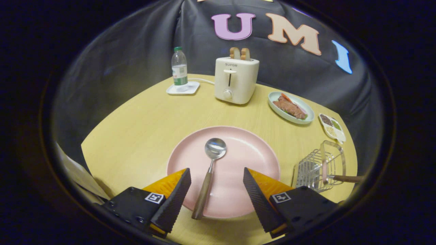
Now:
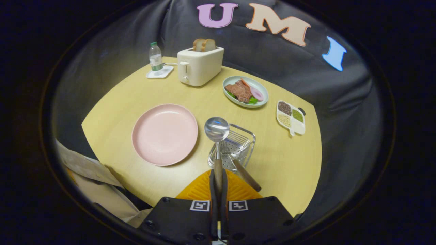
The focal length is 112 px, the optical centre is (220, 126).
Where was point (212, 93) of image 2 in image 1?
[261, 112]
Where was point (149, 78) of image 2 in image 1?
[172, 95]
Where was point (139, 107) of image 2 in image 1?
[166, 131]
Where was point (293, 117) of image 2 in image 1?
[334, 127]
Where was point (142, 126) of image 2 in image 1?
[181, 160]
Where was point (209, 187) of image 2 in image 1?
on the gripper
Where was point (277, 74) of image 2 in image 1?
[304, 87]
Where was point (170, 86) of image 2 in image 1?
[205, 105]
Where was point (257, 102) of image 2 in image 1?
[306, 117]
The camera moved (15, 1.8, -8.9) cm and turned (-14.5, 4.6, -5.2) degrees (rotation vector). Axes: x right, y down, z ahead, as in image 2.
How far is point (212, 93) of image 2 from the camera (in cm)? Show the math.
Match in image 1: (261, 112)
Lens distortion: too large to triangulate
Estimated depth ~ 43.0 cm
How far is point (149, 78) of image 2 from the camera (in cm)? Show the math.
Match in image 1: (172, 95)
Lens distortion: too large to triangulate
Estimated depth ~ 44.6 cm
